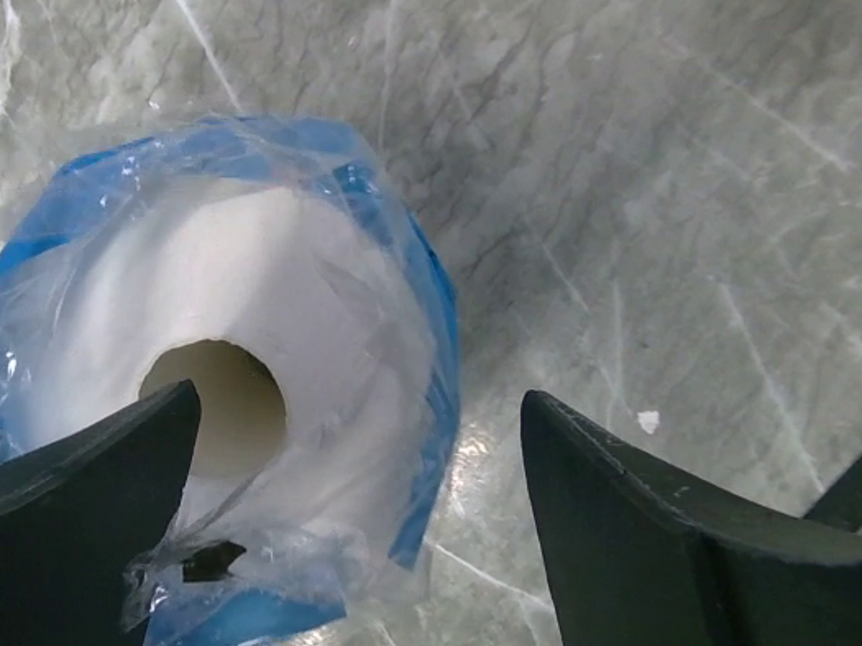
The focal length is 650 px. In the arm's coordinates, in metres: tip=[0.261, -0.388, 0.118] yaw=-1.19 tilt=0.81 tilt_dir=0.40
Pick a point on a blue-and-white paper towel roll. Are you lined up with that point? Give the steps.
Blue-and-white paper towel roll: at (212, 339)
Where the gripper would land, going straight down: (356, 402)
Error right in the picture ≈ -0.032 m
Error up in the picture ≈ 0.014 m
Picture right, in the arm's axes = (cos(yaw), sin(yaw)) = (cos(-1.19), sin(-1.19)) = (0.372, -0.928)
Picture up, in the arm's axes = (-sin(yaw), cos(yaw)) = (0.928, 0.372)
Move = error right × picture right + error up × picture up = -0.032 × (0.372, -0.928) + 0.014 × (0.928, 0.372) = (0.001, 0.035) m
Target = tip + move = (0.261, -0.388) + (0.001, 0.035) = (0.262, -0.353) m
Length of the move = √(0.001² + 0.035²) = 0.035 m
Lined up (within 0.02 m)? 0.035 ≥ 0.02, so no
